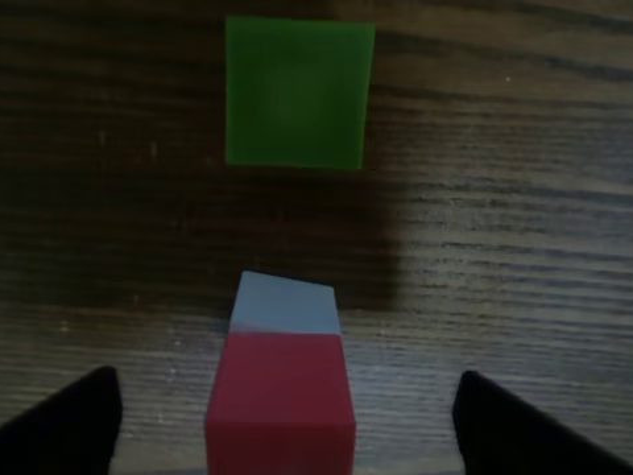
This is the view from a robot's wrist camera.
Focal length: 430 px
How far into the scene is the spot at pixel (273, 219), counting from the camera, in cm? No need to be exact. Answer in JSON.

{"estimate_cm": 11}

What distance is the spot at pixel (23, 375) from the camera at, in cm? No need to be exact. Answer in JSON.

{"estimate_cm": 12}

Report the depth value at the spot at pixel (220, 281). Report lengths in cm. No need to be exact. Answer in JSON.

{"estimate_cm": 12}

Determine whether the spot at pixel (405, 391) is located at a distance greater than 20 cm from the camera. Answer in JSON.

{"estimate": false}

